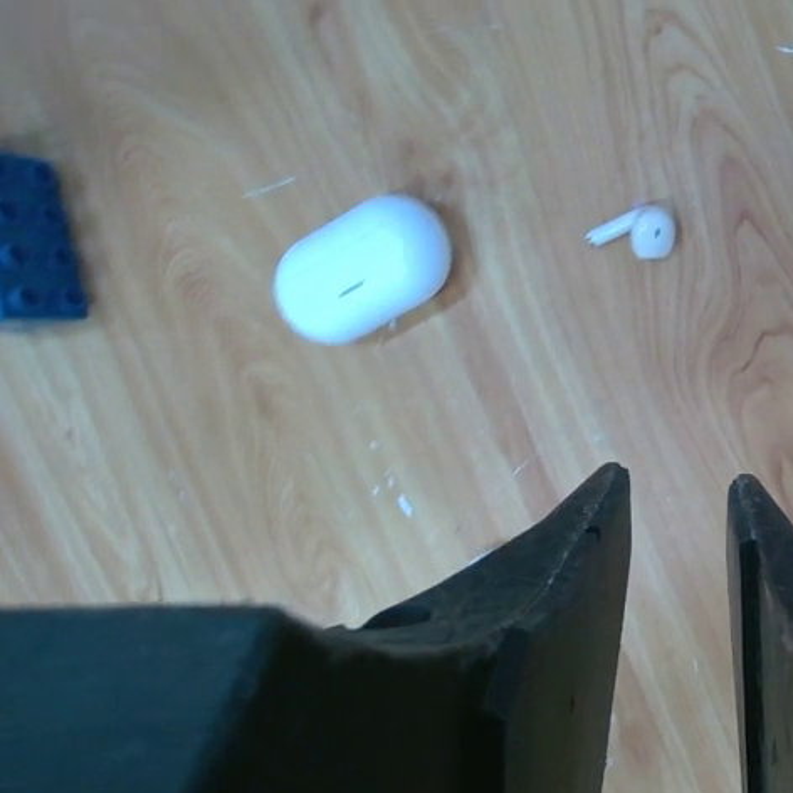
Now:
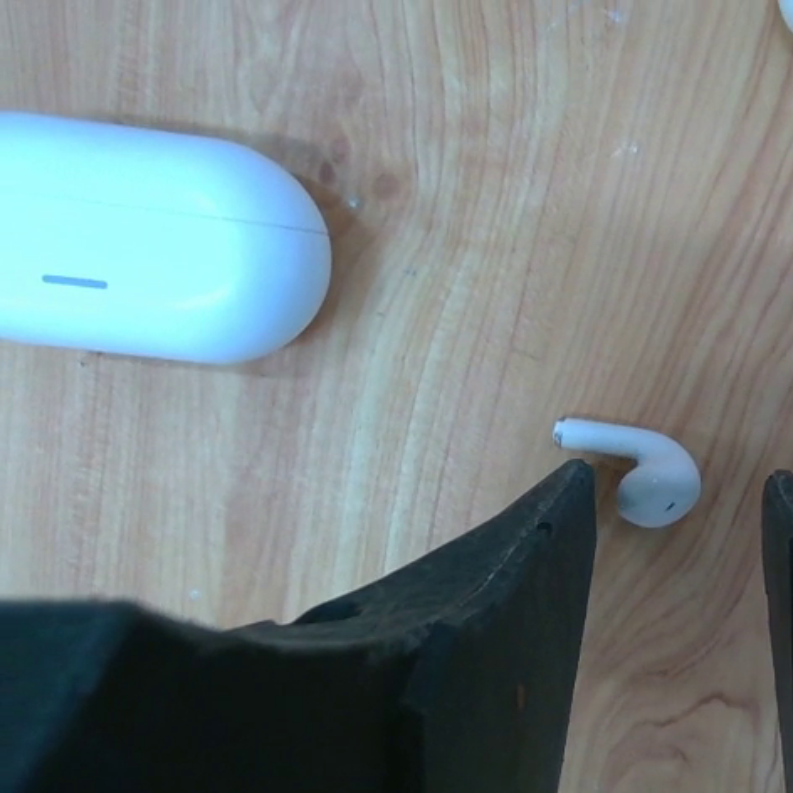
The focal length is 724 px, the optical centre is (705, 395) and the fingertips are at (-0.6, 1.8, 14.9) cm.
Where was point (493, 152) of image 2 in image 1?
[482, 129]
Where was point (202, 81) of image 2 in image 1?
[351, 187]
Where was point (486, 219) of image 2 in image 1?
[498, 163]
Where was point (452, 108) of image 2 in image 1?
[453, 122]
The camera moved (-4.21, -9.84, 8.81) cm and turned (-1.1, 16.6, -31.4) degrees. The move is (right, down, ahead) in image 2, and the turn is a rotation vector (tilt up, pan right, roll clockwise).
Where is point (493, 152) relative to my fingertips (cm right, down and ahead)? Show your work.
In image 1: (482, 129)
Lens distortion: small
Corrected for the turn = (482, 129) rotated by (1.1, -16.6, 31.4) degrees = (440, -63)
Disparity in y = -63 - 152 = -215 px
Pixels from centre = -63 - 395 = -458 px
Depth = (focal length × move down - pixels from centre × move ahead) / disparity = (724 × (-9.84) - (-458) × 8.81) / (-215) = (-7124.16 - (-4034.98)) / (-215) = -3089.18 / (-215) = 14.4 cm
Right of the camera = (x - centre x) × depth / focal length = (493 - 705) × 14.4 / 724 = -4.2 cm
Down from the camera = (y - centre y) × depth / focal length = (152 - 395) × 14.4 / 724 = -4.8 cm
From the fingertips = (right, down, depth) - fingertips = (-4.2, -4.8, 14.4) - (-0.6, 1.8, 14.9) = (-3.6, -6.6, -0.5) cm
Between the fingers? no
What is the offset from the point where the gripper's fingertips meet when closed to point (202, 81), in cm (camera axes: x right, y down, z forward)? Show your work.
In image 1: (351, 187)
Lens distortion: small
Corrected for the turn = (351, 187) rotated by (1.1, -16.6, 31.4) degrees = (261, -113)
Disparity in y = -113 - 81 = -194 px
Pixels from centre = -113 - 395 = -508 px
Depth = (focal length × move down - pixels from centre × move ahead) / disparity = (724 × (-9.84) - (-508) × 8.81) / (-194) = (-7124.16 - (-4475.48)) / (-194) = -2648.68 / (-194) = 13.7 cm
Right of the camera ≈ -9.7 cm
Down from the camera ≈ -6.0 cm
From the fingertips = (right, down, depth) - fingertips = (-9.7, -6.0, 13.7) - (-0.6, 1.8, 14.9) = (-9.1, -7.8, -1.2) cm
Between the fingers? no
